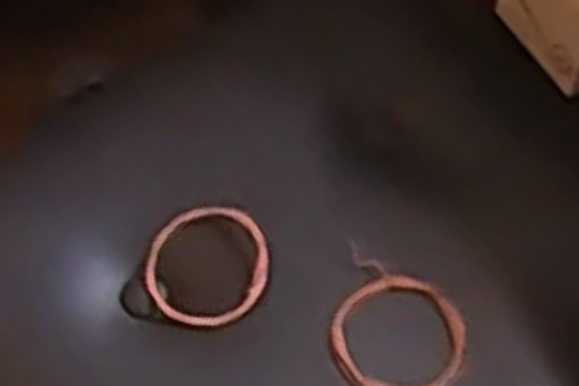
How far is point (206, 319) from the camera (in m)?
0.580
